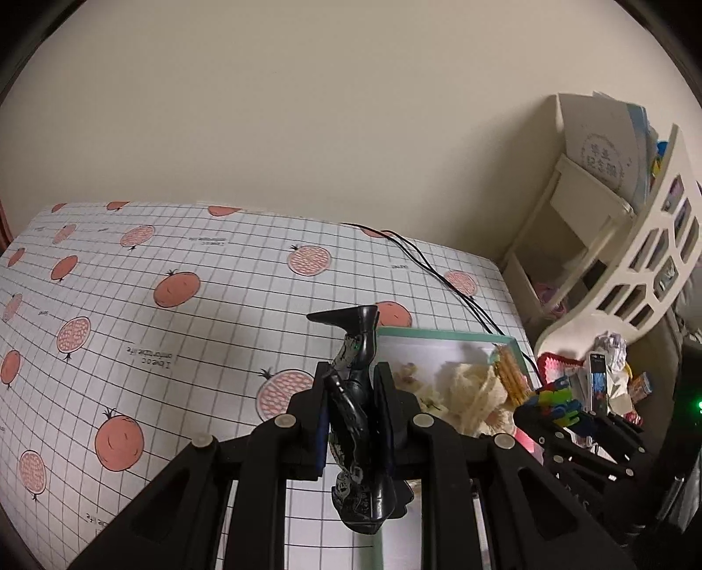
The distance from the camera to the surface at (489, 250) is 0.58 m.
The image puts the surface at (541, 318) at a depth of 0.43 m.
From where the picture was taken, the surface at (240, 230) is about 0.41 m away.
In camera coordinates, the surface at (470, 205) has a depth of 0.50 m.
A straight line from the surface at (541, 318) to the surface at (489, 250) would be 0.22 m long.
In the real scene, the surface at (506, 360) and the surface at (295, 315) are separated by 0.26 m, point to point.
